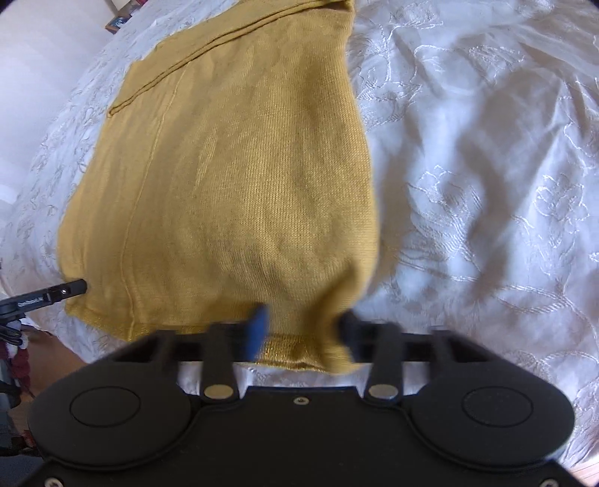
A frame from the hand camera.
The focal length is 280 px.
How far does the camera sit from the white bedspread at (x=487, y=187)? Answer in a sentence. I'd say 0.107 metres.
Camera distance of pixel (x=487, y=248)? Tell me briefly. Around 0.104 metres.
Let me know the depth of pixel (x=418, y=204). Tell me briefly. Roughly 0.121 metres from the viewpoint.
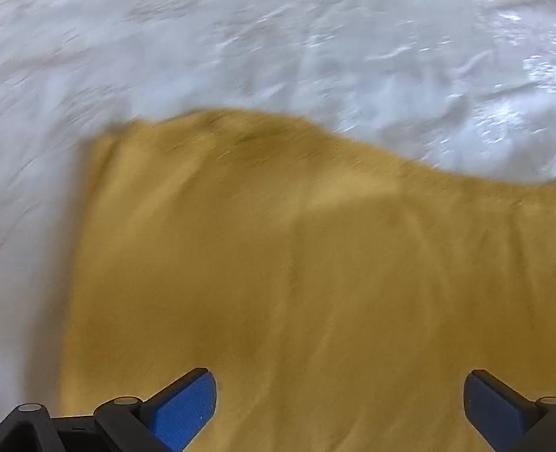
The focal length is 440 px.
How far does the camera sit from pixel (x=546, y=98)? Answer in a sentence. I'd say 0.300 metres.
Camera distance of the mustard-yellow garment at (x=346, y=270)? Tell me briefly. Around 0.203 metres.
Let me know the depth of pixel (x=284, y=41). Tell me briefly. Roughly 0.285 metres from the viewpoint.
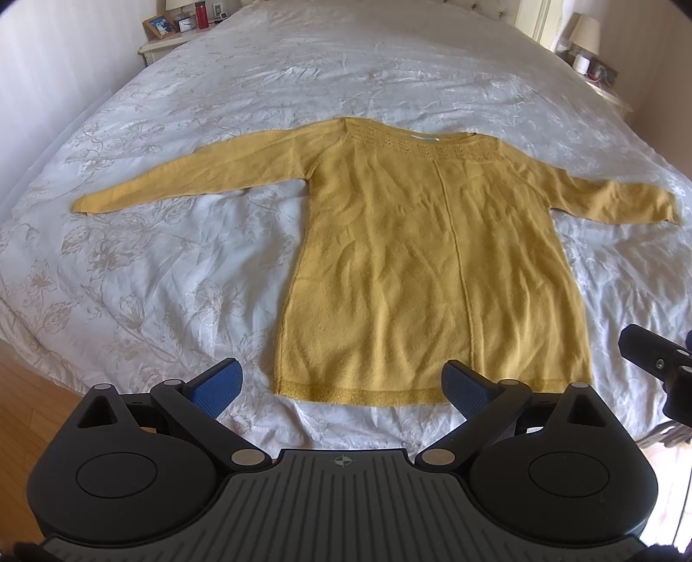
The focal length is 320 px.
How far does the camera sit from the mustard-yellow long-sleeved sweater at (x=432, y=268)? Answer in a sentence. I'd say 0.366 metres.
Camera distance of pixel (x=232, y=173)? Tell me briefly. Around 0.451 metres.
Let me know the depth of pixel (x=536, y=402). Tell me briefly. Roughly 0.082 metres from the viewpoint.
